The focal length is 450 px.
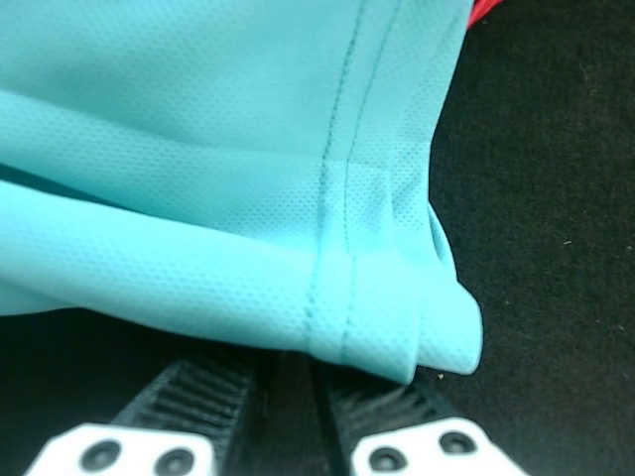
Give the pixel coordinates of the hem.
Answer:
[397, 317]

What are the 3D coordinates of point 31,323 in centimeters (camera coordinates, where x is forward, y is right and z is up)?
(13.1, -8.7, -2.5)

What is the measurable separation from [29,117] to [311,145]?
67 millimetres

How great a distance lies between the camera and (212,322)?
9.5 cm

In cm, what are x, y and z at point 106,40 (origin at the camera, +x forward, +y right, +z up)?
(10.2, -5.0, 4.5)

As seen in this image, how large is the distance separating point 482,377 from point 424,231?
49 mm

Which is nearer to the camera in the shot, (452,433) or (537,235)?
(452,433)

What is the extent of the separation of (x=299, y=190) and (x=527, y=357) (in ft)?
0.281

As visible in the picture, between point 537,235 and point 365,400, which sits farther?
point 537,235

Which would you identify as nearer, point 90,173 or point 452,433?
point 452,433

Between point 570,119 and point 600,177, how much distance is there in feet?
0.069

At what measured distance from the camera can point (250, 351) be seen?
4.00 inches

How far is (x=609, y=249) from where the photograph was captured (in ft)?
0.466

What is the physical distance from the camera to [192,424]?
0.082m

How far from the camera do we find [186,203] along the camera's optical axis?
0.115m

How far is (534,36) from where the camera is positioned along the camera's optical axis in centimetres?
15.0

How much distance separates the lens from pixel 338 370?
96 mm

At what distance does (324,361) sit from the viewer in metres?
0.096
